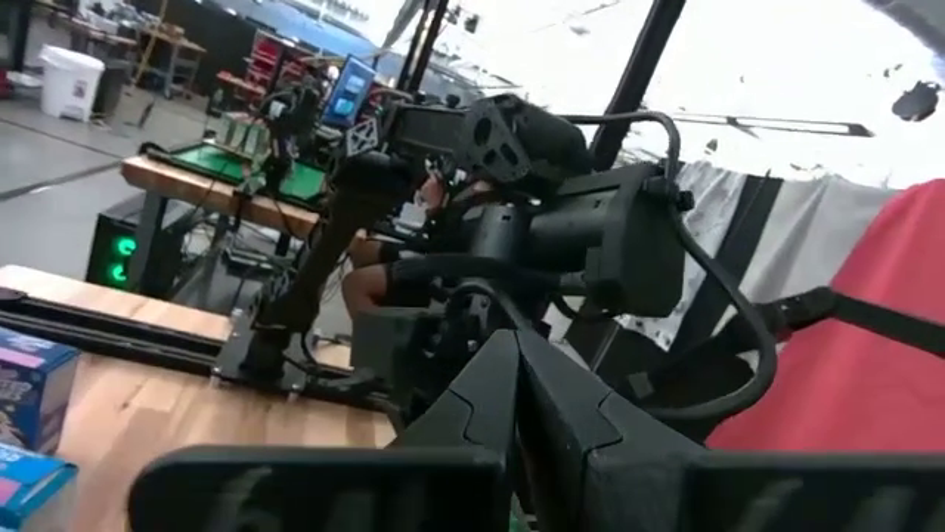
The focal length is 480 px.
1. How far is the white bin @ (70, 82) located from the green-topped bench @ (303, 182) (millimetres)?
4010 millimetres
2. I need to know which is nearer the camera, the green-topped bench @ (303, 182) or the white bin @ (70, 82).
The green-topped bench
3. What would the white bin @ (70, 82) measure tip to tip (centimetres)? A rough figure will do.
60 centimetres
